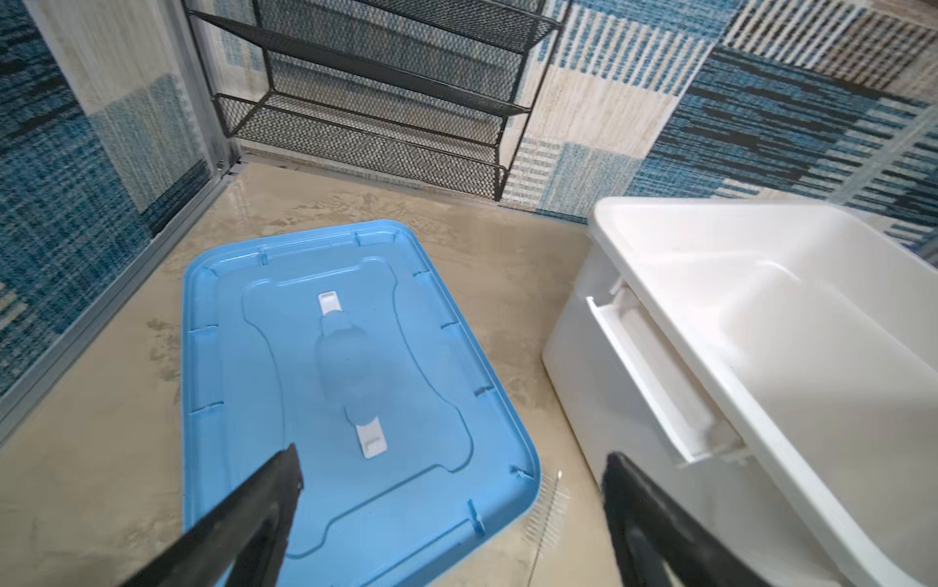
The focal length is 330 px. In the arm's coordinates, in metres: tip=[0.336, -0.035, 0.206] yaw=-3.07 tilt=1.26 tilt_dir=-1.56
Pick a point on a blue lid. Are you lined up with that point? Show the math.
Blue lid: pixel (330, 356)
Where the gripper would land, going straight down: (395, 569)
Gap right in the picture ≈ -0.077 m
Gap up in the picture ≈ 0.144 m
Picture right, in the arm's axes = (cos(yaw), sin(yaw)) = (cos(-3.07), sin(-3.07)) = (-0.997, -0.072)
Picture up, in the arm's axes = (-sin(yaw), cos(yaw)) = (0.072, -0.997)
Move = gap right × picture right + gap up × picture up = -0.077 × (-0.997, -0.072) + 0.144 × (0.072, -0.997) = (0.087, -0.138) m
New position = tip + move = (0.336, -0.035) + (0.087, -0.138) = (0.423, -0.173) m
Length of the move = √(0.087² + (-0.138)²) = 0.163 m
Lined up (within 0.02 m)? 0.163 ≥ 0.02, so no
